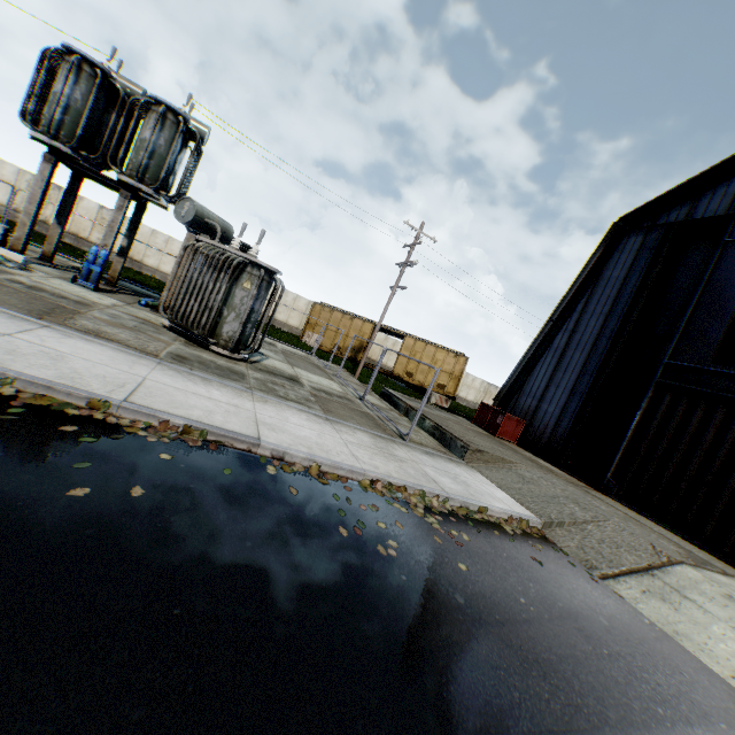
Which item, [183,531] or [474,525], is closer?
[183,531]

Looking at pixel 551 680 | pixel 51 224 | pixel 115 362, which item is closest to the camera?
pixel 551 680

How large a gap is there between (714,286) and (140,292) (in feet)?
74.1

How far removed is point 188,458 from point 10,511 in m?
1.91

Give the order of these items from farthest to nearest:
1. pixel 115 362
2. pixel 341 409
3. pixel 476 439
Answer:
1. pixel 476 439
2. pixel 341 409
3. pixel 115 362

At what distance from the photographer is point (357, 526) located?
187 inches

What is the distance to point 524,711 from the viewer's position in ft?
9.73

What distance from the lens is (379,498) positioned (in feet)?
19.4

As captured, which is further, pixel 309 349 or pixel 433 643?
pixel 309 349

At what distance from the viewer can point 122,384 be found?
5473 millimetres

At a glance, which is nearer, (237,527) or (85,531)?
(85,531)

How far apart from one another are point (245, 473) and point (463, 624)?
3059 millimetres

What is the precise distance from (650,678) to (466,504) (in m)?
3.34

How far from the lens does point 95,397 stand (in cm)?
465

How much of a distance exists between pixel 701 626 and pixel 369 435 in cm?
654

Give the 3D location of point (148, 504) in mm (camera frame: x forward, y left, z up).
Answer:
(3457, 2058, -1291)

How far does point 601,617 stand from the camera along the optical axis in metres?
5.18

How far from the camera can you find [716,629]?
579cm

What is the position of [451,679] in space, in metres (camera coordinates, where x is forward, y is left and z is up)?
(2.97, -0.68, -2.52)

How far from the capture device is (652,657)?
4703 mm

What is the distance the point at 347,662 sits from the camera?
8.90 feet

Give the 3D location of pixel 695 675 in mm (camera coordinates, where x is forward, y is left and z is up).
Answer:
(4707, -4200, -3949)

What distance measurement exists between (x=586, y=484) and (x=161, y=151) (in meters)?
18.8
